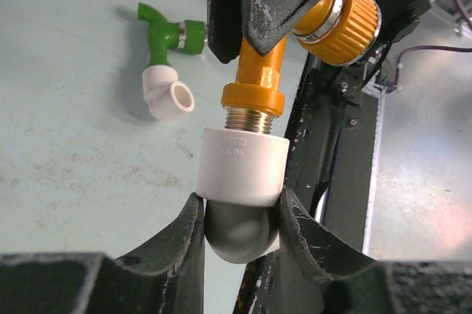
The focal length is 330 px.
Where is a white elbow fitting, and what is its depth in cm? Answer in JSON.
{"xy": [167, 95], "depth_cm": 31.6}
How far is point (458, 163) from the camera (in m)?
0.528
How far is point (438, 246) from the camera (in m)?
0.443
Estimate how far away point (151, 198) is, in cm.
32.2
